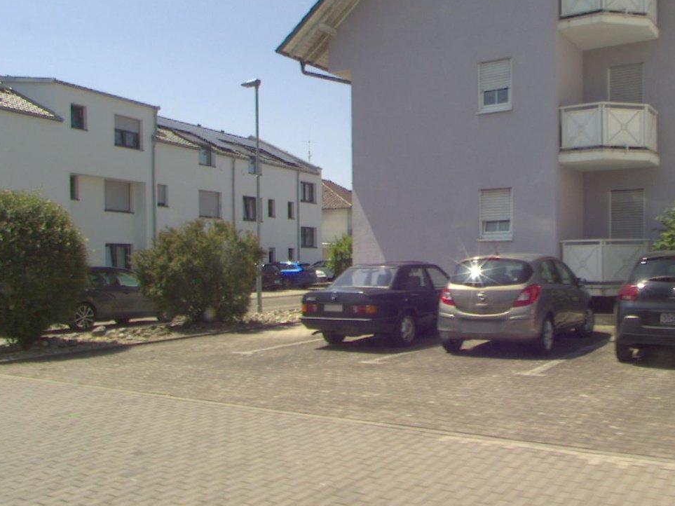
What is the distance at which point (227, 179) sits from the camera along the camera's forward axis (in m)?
39.5

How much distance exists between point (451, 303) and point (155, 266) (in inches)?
283

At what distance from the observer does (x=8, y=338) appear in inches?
500

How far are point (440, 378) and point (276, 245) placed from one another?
35.5 meters

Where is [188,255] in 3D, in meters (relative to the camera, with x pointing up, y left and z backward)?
(-0.05, 3.04, -14.82)

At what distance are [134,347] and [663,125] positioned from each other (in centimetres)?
1219

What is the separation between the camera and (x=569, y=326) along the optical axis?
10847 millimetres

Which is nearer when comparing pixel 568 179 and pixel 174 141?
pixel 568 179

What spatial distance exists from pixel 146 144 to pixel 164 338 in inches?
898

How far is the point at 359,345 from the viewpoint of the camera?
1177 cm

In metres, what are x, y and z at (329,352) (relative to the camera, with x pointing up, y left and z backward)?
(-1.50, 0.11, -10.79)

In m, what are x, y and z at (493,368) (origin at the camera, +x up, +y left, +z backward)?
(-1.48, -2.08, -8.96)

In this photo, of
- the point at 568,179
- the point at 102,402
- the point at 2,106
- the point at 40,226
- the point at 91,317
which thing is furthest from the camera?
the point at 2,106

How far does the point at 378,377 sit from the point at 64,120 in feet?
84.8

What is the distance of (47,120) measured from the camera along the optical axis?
1183 inches

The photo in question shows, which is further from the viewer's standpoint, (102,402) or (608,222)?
(608,222)

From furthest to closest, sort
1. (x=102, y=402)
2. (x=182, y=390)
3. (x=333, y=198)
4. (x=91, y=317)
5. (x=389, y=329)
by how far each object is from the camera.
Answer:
(x=333, y=198)
(x=91, y=317)
(x=389, y=329)
(x=182, y=390)
(x=102, y=402)

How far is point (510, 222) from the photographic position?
15472 mm

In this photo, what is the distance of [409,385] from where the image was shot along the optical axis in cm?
784

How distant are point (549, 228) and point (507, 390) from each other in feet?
26.9

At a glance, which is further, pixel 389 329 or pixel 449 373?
pixel 389 329

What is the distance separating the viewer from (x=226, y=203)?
3949 centimetres

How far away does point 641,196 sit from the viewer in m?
15.6
